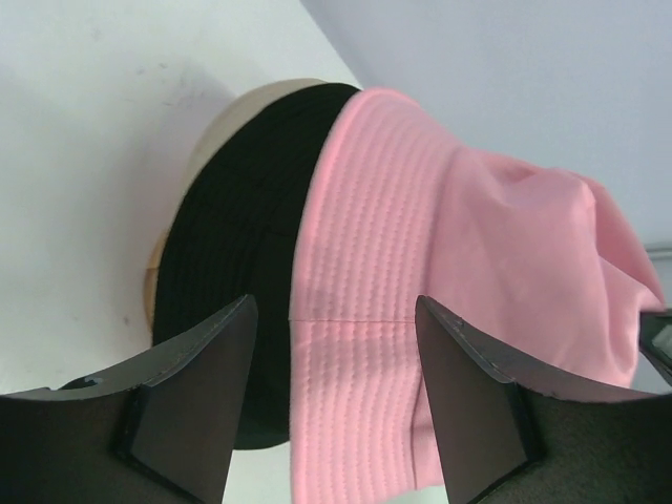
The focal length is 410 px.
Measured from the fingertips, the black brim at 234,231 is 10 cm away.
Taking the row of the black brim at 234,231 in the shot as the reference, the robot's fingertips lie below it.
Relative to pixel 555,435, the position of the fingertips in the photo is higher.
